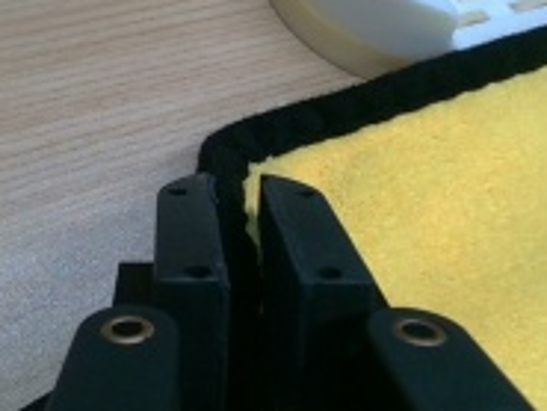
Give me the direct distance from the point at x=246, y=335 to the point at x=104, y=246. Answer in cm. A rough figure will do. about 4 centimeters
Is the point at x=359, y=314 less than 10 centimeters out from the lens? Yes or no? yes
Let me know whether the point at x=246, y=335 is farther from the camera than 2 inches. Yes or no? yes
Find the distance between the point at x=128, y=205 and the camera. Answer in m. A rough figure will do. about 0.12 meters
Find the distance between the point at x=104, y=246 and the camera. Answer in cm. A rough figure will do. about 11 centimeters
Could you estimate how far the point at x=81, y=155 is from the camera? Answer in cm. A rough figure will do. about 12 centimeters
